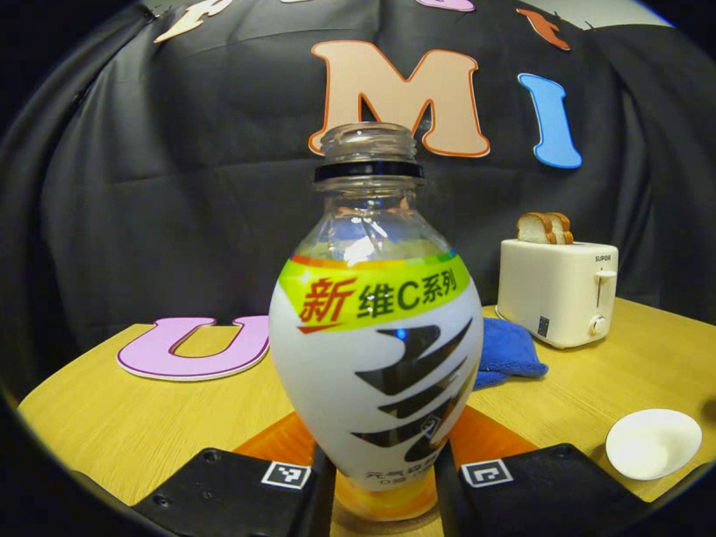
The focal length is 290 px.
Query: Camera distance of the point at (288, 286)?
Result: It's roughly 76 mm from the lens.
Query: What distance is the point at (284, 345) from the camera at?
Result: Maybe 74 mm.
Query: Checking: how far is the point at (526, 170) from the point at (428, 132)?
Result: Close to 259 mm.
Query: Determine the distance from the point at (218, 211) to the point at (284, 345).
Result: I get 576 mm.
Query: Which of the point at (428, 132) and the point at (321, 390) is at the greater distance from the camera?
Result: Farther: the point at (428, 132)
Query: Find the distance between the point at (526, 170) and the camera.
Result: Estimated at 539 mm.
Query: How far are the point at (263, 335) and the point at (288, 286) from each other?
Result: 471 mm
